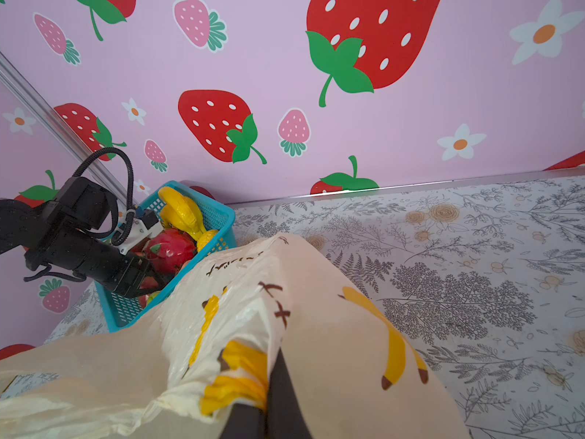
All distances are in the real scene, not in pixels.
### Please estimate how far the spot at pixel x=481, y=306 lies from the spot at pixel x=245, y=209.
I'd say 471 mm.

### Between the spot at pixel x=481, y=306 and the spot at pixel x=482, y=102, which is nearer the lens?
The closer one is the spot at pixel x=481, y=306.

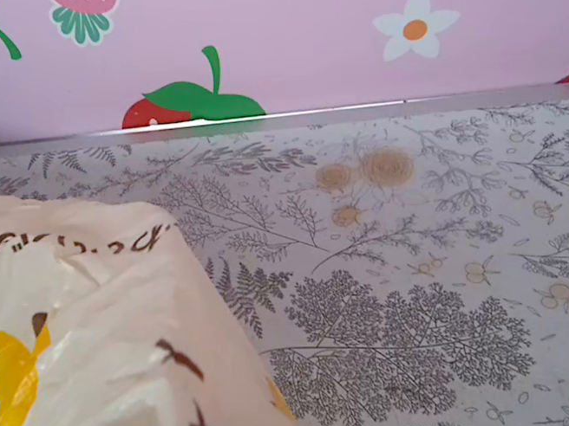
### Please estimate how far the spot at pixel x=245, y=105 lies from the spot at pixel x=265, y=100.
I'd say 20 mm.

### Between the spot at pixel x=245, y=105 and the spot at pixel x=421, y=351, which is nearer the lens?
The closer one is the spot at pixel x=421, y=351.

